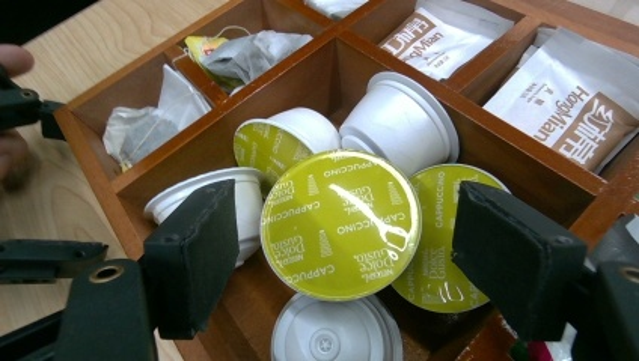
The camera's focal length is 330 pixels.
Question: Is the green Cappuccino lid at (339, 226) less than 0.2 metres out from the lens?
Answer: yes

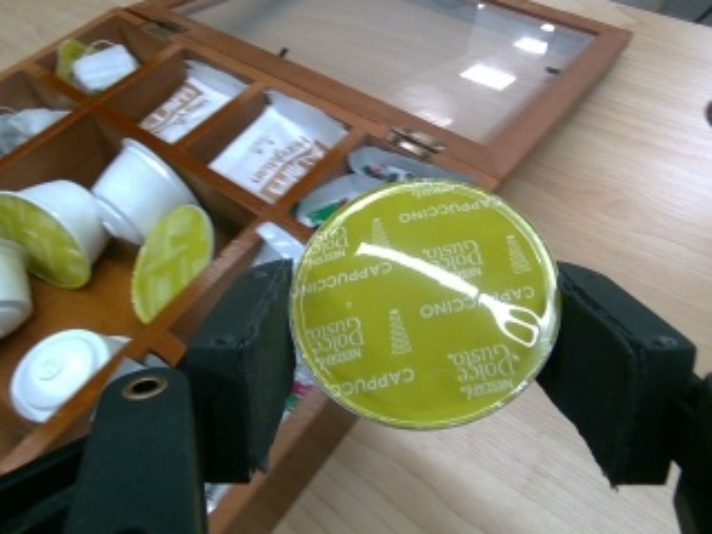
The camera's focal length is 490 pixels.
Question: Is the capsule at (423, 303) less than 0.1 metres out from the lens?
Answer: yes

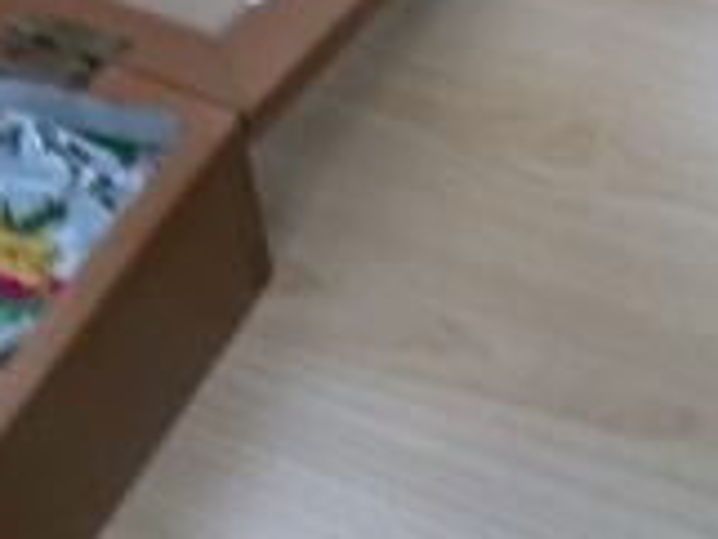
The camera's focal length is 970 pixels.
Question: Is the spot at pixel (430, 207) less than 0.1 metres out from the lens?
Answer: no

